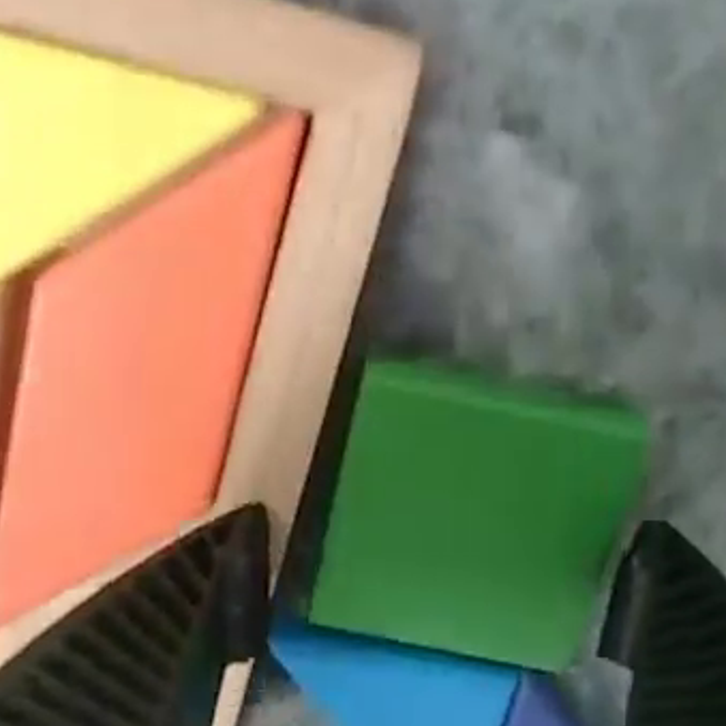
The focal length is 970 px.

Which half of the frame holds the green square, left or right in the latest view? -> right
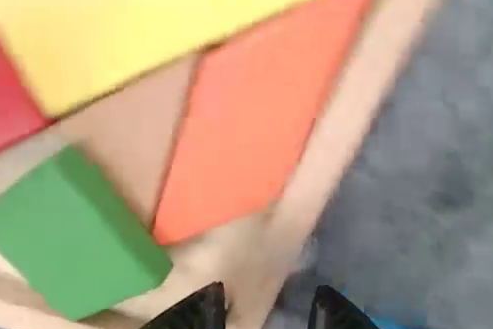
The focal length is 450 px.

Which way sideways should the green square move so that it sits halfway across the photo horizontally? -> right
